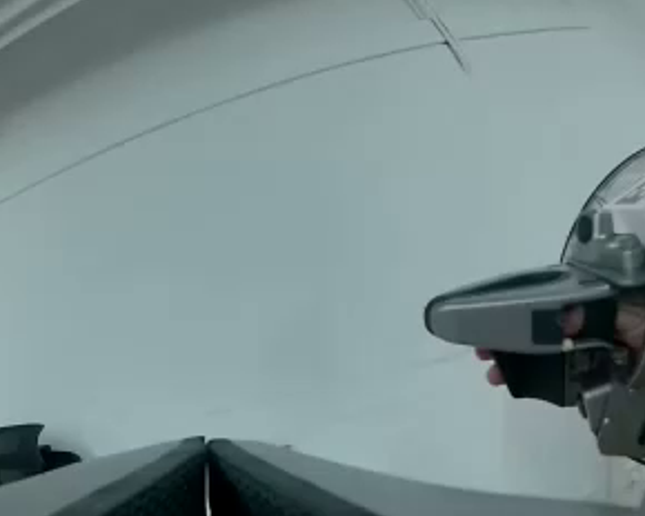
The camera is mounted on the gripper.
How far does the wall @ <225, 263> lie from the point of view of this shot (millimeters)? Return JSON.
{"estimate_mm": 1085}
How far does the spot at <23, 445> lie from the point of view of this shot (millimeters)? Return JSON.
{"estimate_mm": 746}
How far does the spot at <183, 312> lie from the point of view of this shot (millimeters)? Return JSON.
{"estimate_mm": 1050}
How far does the spot at <259, 199> lie from the point of view of this shot (millimeters)? Return JSON.
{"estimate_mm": 1126}
How far does the spot at <139, 390> lie from the point of view of this shot (millimeters)? Return JSON.
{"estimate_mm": 995}
How far does the spot at <365, 356> lie from the point of view of this shot (millimeters)? Return JSON.
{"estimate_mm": 1063}
what's the real distance the spot at <365, 356> to the wall @ <225, 263>
I need it in millimeters. Return JSON.
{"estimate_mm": 542}
